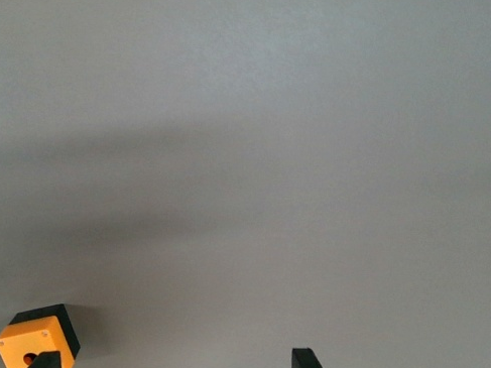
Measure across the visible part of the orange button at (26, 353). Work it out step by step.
Actual size ≈ 8.2 cm
Endpoints: (2, 358), (67, 345)
Size in the image = √((67 − 2)² + (358 − 345)²) = 66 px
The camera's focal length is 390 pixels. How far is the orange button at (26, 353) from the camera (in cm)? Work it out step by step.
Distance from the camera = focal length × actual size / size in the image = 390 × 8.2 / 66 = 48.5 cm
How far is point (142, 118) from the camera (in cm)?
47.3
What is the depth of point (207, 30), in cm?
44.4
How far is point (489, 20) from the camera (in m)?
0.444
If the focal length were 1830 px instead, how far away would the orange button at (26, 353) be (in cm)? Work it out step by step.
Distance from the camera = focal length × actual size / size in the image = 1830 × 8.2 / 66 = 227.4 cm
